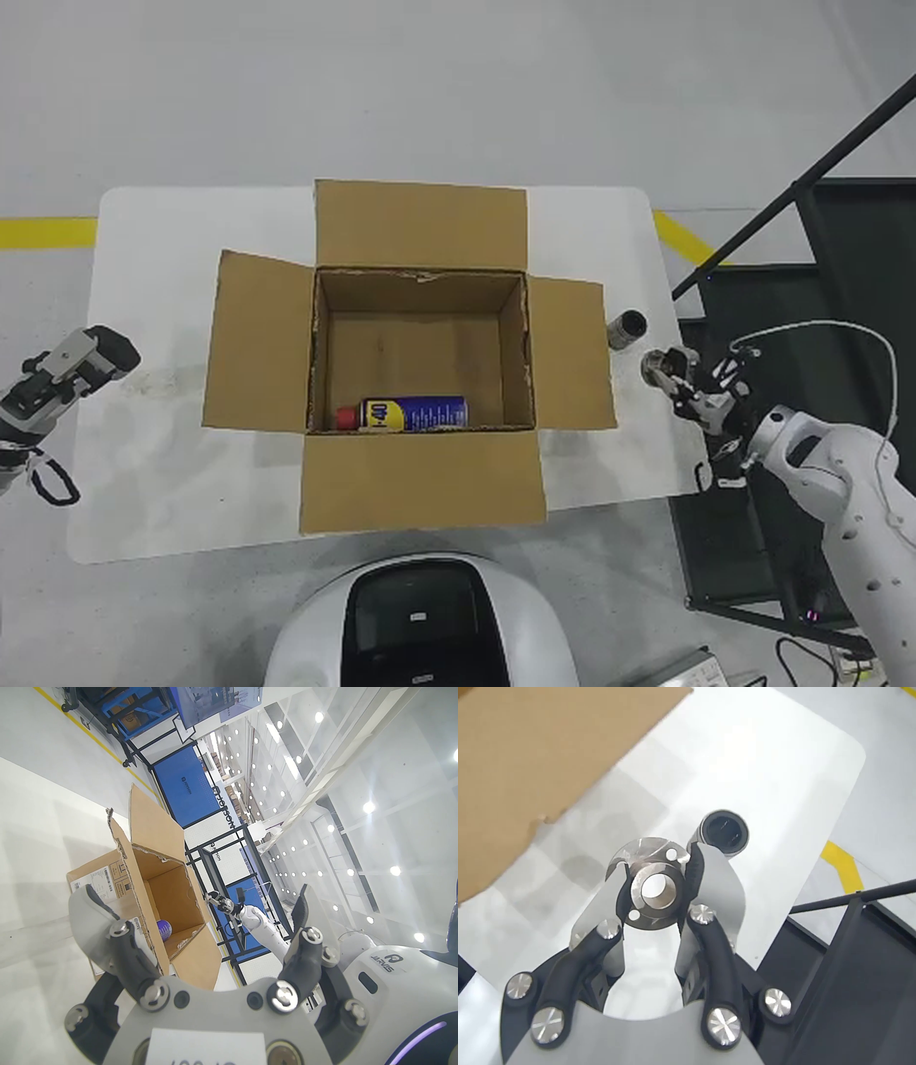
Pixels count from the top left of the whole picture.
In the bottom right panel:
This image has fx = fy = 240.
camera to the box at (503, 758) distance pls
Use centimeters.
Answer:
13.0 cm
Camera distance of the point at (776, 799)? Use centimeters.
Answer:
34.8 cm
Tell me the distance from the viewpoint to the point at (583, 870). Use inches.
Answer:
10.9 in
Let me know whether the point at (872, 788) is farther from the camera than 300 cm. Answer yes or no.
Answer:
no
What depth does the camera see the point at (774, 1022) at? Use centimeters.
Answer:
7.2 cm
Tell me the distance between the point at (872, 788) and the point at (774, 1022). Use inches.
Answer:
62.5 in
